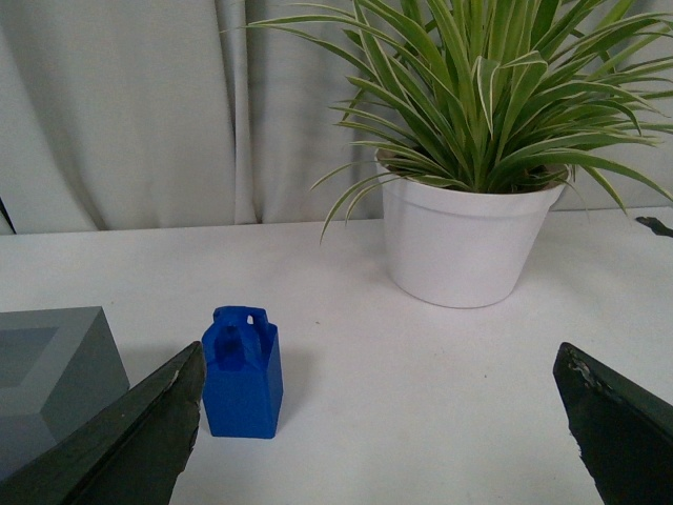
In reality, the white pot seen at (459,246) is 14 cm wide.
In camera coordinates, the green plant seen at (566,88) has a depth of 29 cm.
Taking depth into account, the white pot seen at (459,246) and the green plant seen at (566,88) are 14 cm apart.
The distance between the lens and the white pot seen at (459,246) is 37 cm.
